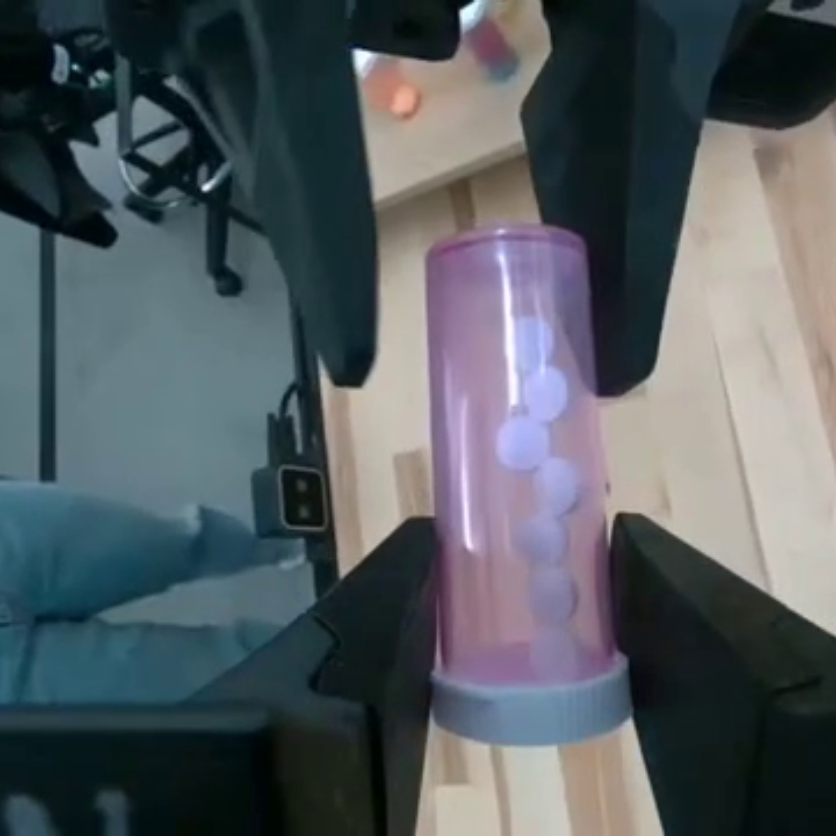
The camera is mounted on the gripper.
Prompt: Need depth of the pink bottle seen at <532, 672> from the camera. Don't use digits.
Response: three inches

